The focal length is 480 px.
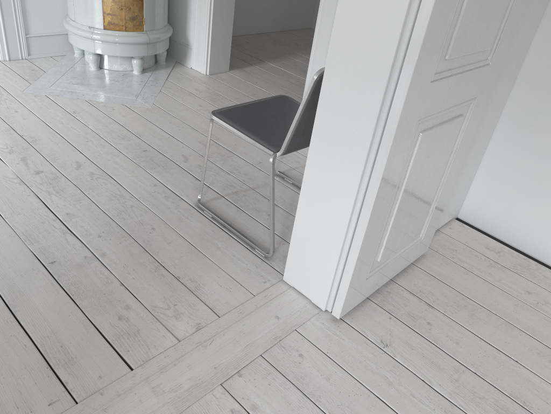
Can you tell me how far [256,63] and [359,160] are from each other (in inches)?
117

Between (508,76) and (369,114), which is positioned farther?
(508,76)

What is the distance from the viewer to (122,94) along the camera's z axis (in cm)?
319

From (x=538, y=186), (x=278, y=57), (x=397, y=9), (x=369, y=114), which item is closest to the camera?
(x=397, y=9)

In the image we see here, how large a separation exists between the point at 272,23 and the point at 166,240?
3819mm

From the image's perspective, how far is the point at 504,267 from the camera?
7.12 ft

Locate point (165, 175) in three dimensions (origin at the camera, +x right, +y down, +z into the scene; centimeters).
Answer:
(-55, -15, 241)

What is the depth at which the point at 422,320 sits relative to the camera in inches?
71.2

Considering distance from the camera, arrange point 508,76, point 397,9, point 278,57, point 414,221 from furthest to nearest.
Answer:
point 278,57 > point 508,76 > point 414,221 > point 397,9

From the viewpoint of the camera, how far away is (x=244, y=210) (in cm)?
225

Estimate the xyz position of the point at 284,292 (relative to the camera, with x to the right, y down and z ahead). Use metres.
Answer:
(0.04, 0.33, 1.82)

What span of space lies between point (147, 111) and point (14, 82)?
0.91 metres

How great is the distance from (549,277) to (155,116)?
2330 millimetres

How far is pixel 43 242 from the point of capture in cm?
187

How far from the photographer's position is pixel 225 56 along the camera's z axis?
3.80m

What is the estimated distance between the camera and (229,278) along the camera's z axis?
1.85 m

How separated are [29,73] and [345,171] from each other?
2732mm

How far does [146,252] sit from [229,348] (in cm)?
57

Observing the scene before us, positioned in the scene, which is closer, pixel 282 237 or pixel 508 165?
pixel 282 237

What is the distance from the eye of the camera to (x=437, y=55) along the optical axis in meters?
1.28

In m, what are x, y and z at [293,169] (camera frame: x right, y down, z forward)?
(0.10, -0.20, 2.66)

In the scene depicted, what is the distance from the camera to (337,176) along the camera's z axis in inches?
60.0

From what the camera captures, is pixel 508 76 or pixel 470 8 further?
pixel 508 76
